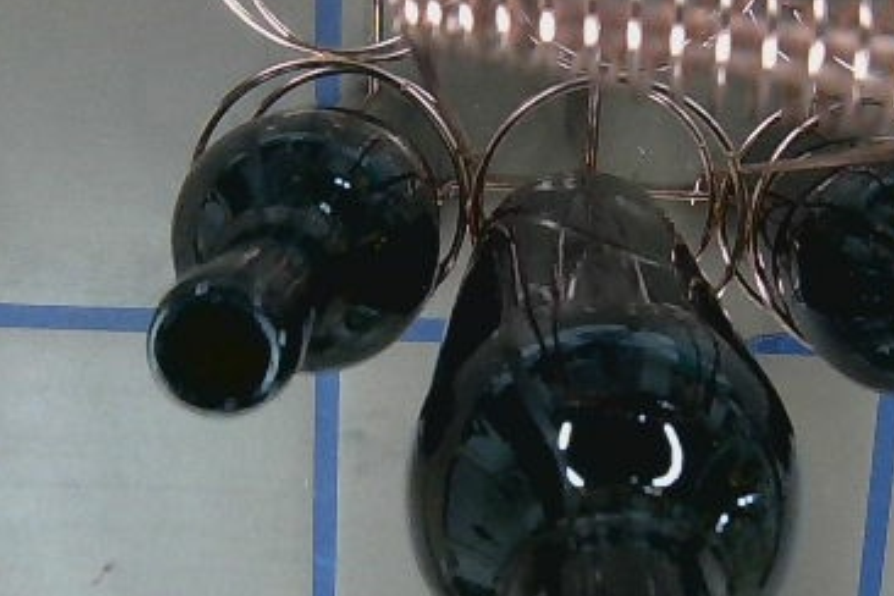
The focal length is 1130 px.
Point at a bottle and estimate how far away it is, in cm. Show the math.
Pixel: (338, 177)
Endpoints: (172, 237), (427, 291)
Apparent size = √((427 - 172)² + (291 - 237)²) = 261 px
Actual size ≈ 6.9 cm
Depth = focal length × actual size / apparent size = 1130 × 6.9 / 261 = 29.9 cm
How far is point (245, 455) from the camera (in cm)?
47.6
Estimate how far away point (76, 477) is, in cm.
47.6
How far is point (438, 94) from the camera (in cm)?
43.4
